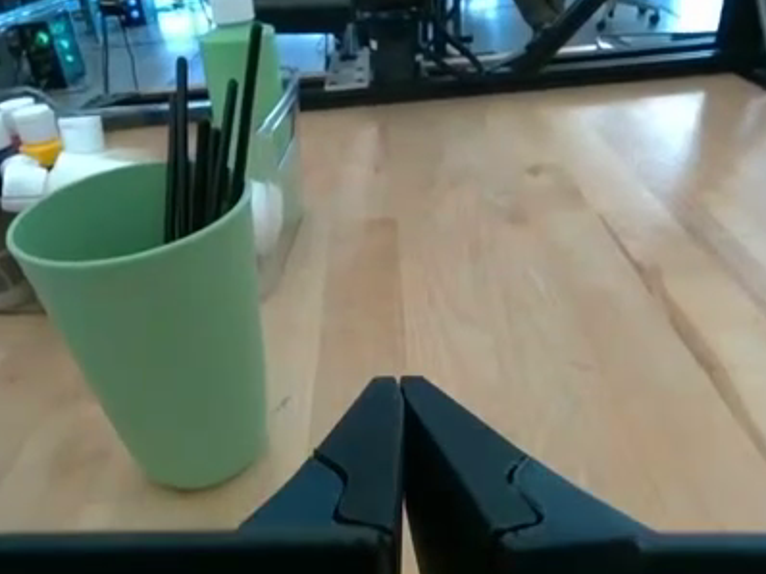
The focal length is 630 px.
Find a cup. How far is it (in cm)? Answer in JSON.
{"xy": [156, 330], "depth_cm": 21.7}
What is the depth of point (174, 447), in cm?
25.6
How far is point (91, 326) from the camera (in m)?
0.214
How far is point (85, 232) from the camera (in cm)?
25.6
